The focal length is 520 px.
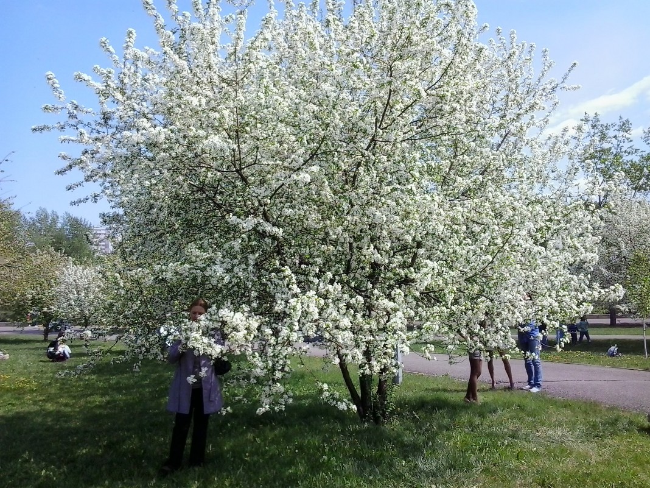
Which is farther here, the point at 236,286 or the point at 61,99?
the point at 61,99

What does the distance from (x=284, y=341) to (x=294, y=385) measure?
627cm

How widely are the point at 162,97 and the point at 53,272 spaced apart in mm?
27519

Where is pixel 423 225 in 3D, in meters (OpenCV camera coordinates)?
(1.08, -0.21, 5.66)

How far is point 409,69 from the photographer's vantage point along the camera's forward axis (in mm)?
6074

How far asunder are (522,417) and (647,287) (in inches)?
451

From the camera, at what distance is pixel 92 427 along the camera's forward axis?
27.3 ft

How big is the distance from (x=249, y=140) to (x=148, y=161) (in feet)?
3.84

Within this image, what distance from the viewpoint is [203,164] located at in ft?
19.0

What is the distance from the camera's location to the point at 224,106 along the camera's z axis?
549cm

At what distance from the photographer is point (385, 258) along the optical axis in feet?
19.1

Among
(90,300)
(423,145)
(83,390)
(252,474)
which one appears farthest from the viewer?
(83,390)

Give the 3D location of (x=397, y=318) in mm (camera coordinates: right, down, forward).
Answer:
(731, 753, 5223)

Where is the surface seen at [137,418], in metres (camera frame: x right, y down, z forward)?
(-3.16, 2.93, 8.74)

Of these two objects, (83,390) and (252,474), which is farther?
(83,390)

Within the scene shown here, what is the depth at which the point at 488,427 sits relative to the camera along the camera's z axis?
23.2 feet

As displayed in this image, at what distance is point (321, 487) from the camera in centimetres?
505

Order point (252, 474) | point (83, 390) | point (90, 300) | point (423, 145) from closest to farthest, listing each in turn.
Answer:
point (252, 474)
point (423, 145)
point (90, 300)
point (83, 390)

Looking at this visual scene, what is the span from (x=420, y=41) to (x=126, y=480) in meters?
6.02

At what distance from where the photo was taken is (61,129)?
727cm

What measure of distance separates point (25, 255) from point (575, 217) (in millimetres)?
25158

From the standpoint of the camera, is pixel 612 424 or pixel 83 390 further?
pixel 83 390

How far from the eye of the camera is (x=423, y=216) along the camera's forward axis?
566cm
